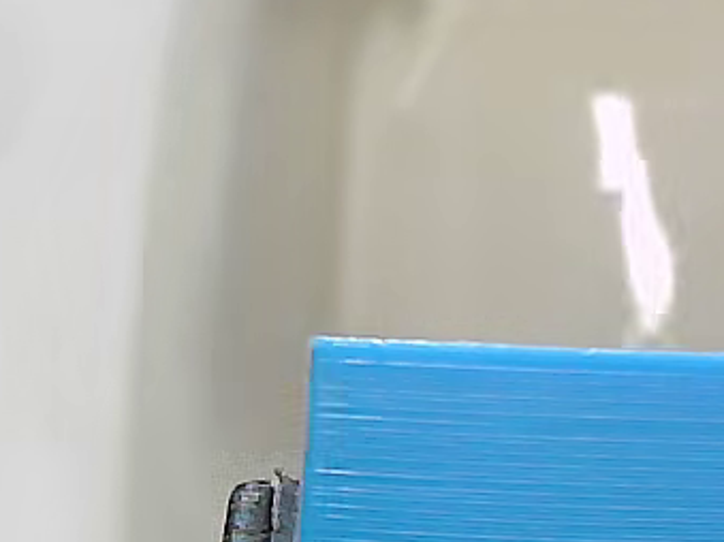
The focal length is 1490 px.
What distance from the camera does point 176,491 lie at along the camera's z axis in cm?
29.8

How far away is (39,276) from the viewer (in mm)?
320

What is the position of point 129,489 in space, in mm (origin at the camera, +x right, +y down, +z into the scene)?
(-49, 45, 300)

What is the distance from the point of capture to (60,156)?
330 millimetres

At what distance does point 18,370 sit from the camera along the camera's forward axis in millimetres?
312

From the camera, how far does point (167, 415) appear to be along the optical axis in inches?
11.80

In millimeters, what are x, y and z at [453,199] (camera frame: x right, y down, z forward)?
(20, -16, 325)

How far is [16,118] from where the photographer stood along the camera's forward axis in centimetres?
33.4

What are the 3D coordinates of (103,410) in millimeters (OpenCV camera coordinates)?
(-55, 30, 308)

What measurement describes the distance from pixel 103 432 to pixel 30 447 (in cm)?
1.7

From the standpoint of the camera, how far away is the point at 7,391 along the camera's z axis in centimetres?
31.0

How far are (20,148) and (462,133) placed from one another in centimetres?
10.2

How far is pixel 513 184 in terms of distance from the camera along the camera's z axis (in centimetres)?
32.6

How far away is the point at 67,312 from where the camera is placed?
0.32 m
